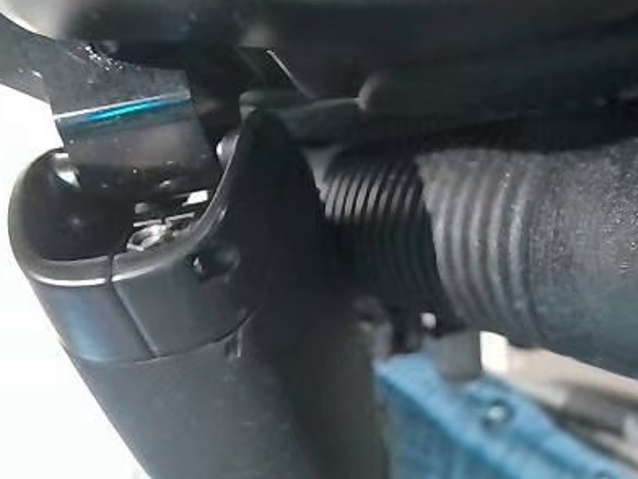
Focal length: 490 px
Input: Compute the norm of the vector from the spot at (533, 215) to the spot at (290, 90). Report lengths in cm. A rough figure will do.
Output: Best guess: 4 centimeters.
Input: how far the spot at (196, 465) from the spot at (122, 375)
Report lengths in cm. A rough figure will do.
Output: 2 centimeters or so.
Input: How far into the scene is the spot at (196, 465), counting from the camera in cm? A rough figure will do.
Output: It's roughly 7 centimeters from the lens.
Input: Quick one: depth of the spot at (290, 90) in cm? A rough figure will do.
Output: 7 centimeters from the camera.
